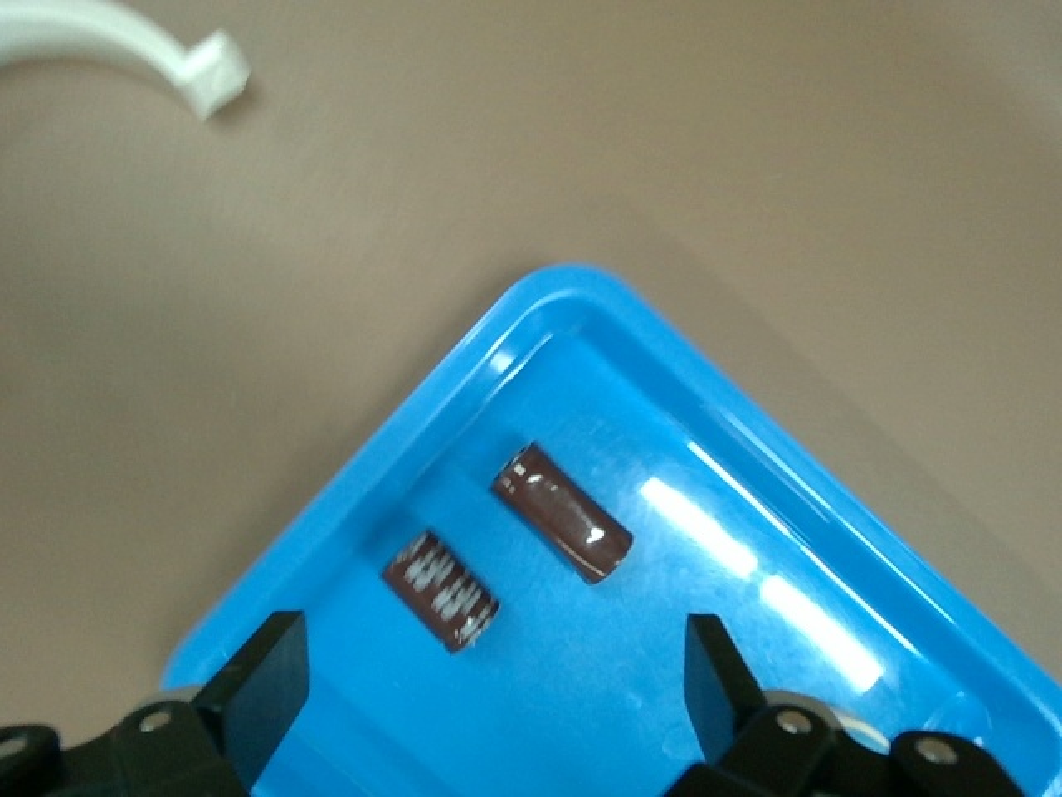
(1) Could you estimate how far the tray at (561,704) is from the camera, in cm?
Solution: around 29.0cm
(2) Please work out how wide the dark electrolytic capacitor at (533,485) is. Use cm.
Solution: around 2.5cm
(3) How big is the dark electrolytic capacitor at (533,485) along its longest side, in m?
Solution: around 0.061m
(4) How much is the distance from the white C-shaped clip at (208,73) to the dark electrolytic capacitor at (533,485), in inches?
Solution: around 8.8in
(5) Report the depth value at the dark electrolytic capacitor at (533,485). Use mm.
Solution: around 266mm
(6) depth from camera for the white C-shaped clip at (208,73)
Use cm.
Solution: around 27.1cm
